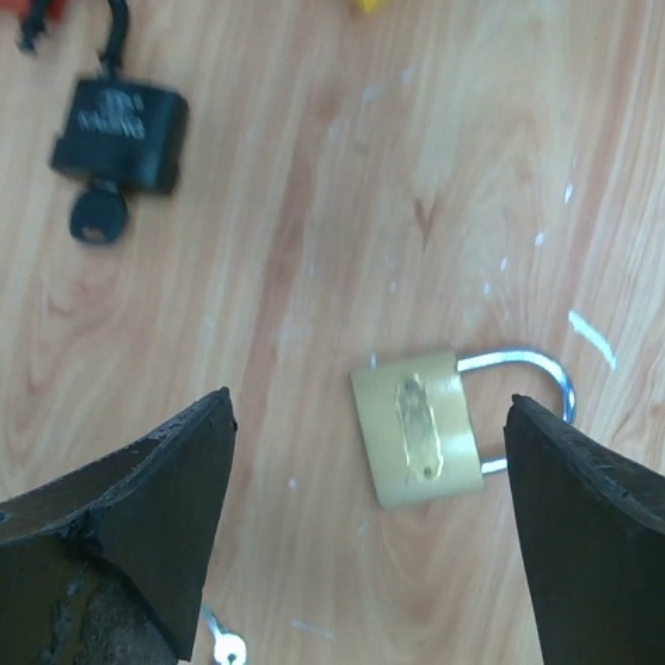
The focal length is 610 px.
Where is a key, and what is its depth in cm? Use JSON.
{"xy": [226, 637], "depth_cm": 29.4}
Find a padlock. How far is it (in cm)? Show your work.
Position in the image: (428, 467)
Endpoints: (455, 353), (483, 481)
Apparent span = √((483 − 455)² + (481 − 353)²) = 131 px
Physical span ≈ 6.0 cm
Depth = focal length × physical span / apparent span = 610 × 6.0 / 131 = 27.9 cm
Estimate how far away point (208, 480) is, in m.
0.123
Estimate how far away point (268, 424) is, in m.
0.297
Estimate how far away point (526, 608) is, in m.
0.290
